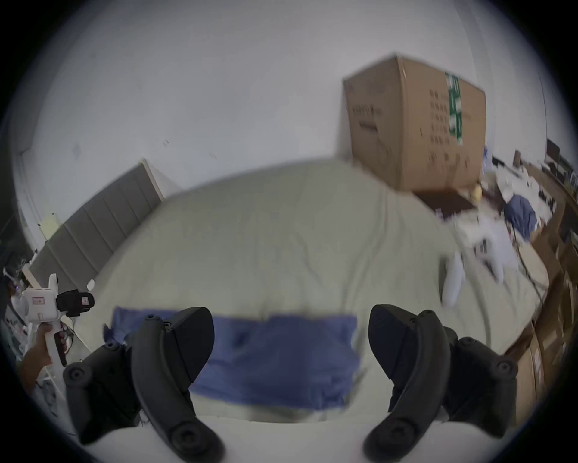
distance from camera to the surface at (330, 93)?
Around 0.80 meters.
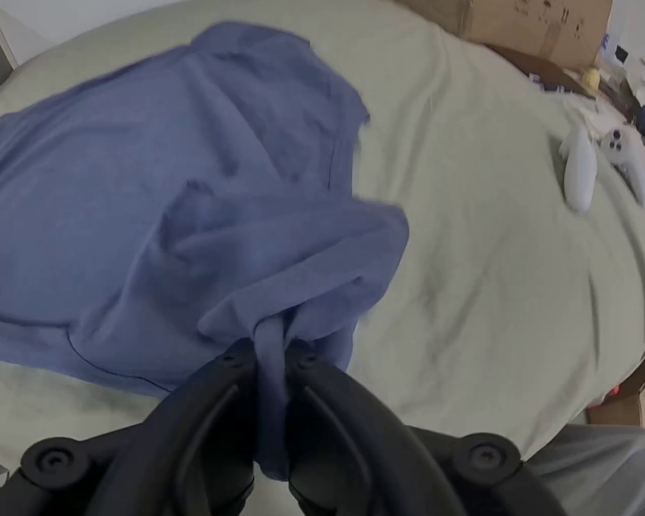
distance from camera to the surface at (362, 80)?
Around 0.31 meters.
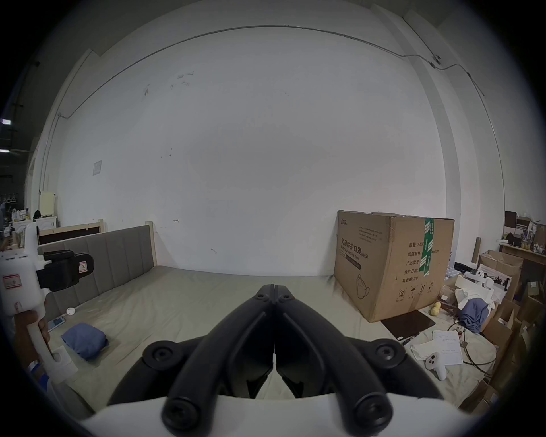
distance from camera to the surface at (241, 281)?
Around 1.05 meters.
